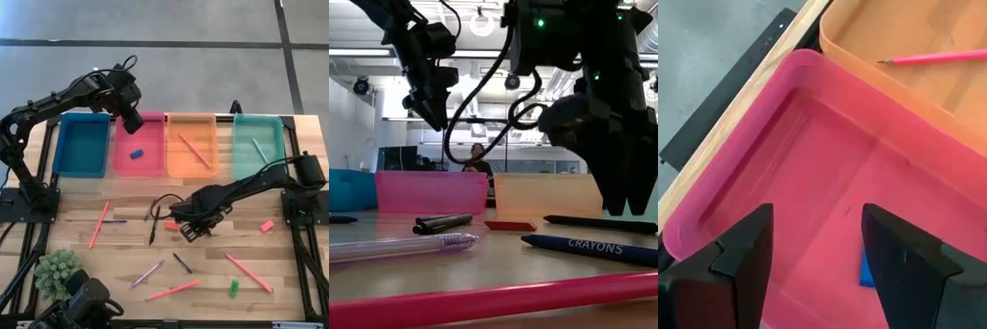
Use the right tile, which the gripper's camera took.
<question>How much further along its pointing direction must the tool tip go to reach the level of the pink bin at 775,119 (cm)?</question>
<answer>18.8</answer>
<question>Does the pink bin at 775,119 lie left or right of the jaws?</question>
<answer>left</answer>
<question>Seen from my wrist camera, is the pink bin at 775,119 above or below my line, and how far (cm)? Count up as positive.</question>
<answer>0.1</answer>
